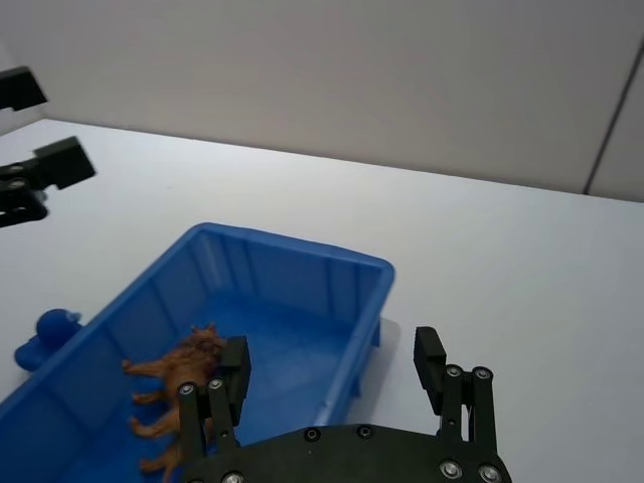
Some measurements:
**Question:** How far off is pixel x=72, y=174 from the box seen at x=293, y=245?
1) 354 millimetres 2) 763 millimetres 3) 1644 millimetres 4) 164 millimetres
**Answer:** 4) 164 millimetres

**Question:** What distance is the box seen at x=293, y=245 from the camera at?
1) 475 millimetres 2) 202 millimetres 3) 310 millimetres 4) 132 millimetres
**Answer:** 3) 310 millimetres

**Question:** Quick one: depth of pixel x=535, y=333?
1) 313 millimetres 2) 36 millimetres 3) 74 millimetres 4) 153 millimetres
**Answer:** 1) 313 millimetres

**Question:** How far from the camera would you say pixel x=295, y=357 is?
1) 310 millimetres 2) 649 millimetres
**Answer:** 1) 310 millimetres

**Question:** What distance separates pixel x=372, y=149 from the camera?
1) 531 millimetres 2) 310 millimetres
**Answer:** 1) 531 millimetres

